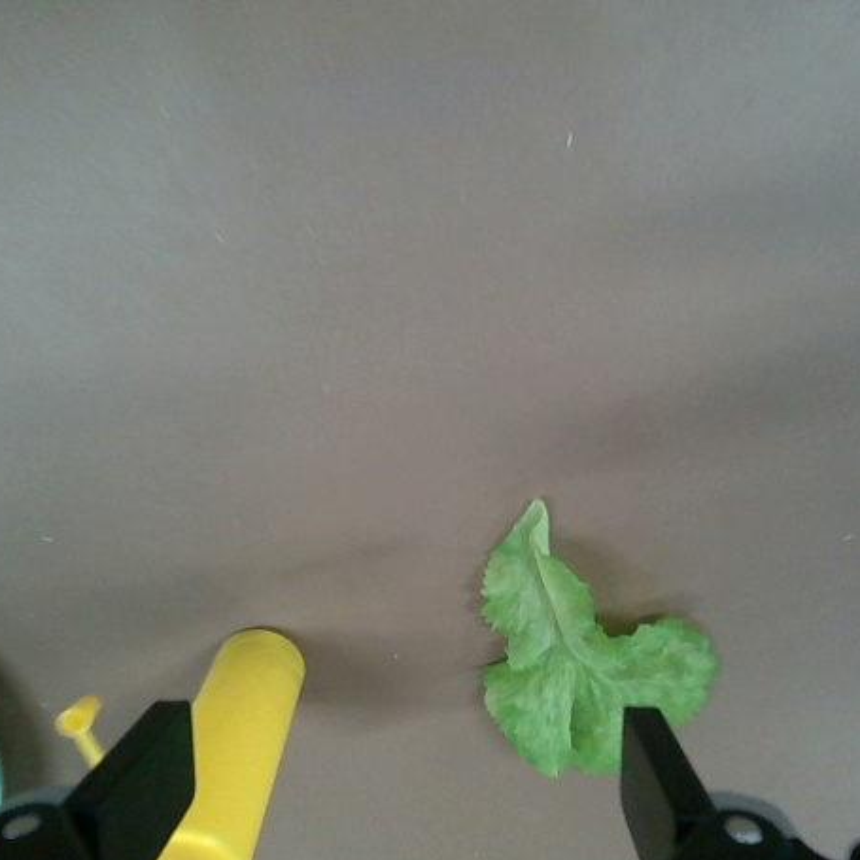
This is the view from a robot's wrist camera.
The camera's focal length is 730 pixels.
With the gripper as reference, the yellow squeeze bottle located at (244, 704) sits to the left.
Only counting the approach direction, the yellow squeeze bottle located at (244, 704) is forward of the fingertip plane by 0.16 m.
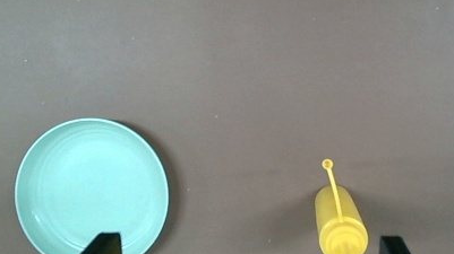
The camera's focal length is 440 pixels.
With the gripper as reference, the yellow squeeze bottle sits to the right.
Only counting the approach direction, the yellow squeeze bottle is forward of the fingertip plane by 0.24 m.
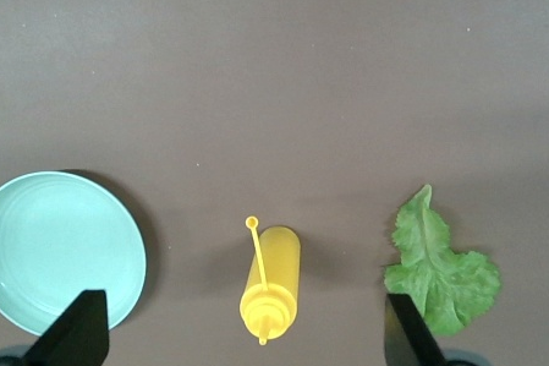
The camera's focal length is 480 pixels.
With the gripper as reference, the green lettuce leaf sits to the right.
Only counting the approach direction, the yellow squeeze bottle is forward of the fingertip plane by 0.21 m.
